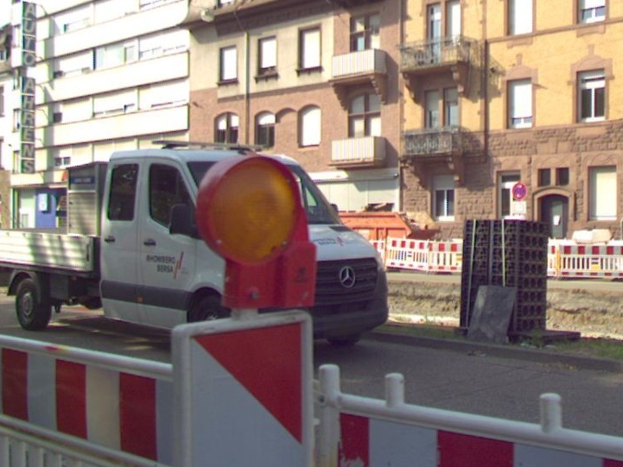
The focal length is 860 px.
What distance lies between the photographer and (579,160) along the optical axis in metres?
29.8

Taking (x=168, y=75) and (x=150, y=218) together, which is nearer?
(x=150, y=218)

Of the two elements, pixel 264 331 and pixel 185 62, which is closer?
pixel 264 331

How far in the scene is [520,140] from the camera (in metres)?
31.5

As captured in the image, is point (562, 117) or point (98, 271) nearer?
point (98, 271)

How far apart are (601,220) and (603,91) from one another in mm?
5580

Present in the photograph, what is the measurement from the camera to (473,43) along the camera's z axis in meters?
33.0

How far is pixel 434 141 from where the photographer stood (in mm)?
35052

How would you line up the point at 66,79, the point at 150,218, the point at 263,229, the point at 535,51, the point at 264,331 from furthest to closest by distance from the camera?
the point at 66,79, the point at 535,51, the point at 150,218, the point at 263,229, the point at 264,331

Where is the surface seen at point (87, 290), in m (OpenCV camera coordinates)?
(-2.90, 0.73, 11.60)

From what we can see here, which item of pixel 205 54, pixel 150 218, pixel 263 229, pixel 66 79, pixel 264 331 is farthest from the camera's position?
pixel 66 79

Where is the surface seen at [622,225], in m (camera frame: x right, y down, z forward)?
(10.54, -0.26, 28.39)

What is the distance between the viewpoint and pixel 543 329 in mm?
9469

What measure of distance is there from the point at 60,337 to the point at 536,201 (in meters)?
22.8

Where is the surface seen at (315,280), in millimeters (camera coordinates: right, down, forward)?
(55, 442, 8475)

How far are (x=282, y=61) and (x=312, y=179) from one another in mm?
31240

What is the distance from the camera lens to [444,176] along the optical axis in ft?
112

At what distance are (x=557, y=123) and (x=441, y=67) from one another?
5.10m

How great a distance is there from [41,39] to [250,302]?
176ft

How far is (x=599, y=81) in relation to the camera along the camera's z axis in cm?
3298

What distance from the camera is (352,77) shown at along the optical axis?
36.6 m

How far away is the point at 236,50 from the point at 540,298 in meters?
35.5

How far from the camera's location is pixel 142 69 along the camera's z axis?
4890cm
